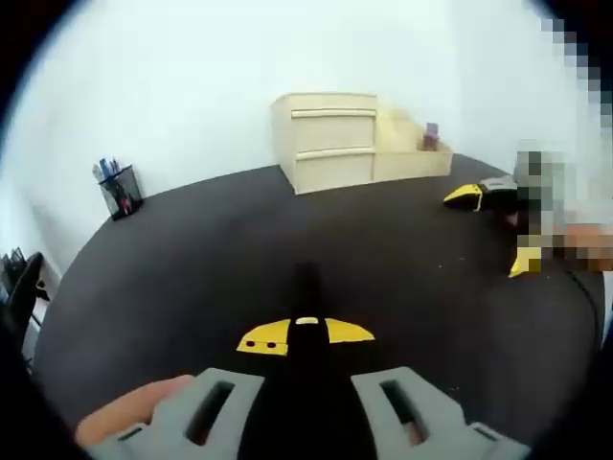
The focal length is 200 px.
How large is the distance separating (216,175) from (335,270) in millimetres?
396

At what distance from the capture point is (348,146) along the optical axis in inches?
10.89

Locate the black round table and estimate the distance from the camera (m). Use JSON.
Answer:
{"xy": [192, 268], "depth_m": 0.169}

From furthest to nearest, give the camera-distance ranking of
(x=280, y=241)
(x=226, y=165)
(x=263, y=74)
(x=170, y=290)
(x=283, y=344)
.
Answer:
(x=226, y=165) > (x=263, y=74) > (x=280, y=241) > (x=170, y=290) > (x=283, y=344)

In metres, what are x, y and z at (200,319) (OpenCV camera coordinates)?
(-0.080, 0.064, 0.121)

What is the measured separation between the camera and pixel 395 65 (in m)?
0.389

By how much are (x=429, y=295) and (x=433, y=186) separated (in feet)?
0.849

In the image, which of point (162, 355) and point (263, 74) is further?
point (263, 74)

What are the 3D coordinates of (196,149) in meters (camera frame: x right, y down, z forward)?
(-0.257, -0.182, 0.381)

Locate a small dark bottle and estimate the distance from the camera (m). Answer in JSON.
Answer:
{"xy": [431, 136], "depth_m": 0.334}

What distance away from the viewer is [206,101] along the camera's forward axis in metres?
0.329

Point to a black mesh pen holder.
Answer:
(120, 190)

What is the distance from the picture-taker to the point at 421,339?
100 mm

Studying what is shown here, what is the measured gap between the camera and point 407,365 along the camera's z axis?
0.087 m

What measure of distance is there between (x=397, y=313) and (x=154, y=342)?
0.176 meters

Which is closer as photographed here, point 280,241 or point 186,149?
point 280,241

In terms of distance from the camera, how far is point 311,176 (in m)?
0.287

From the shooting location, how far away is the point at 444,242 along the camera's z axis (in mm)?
178

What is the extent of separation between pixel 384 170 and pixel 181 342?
348 millimetres

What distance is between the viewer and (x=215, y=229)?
8.95 inches
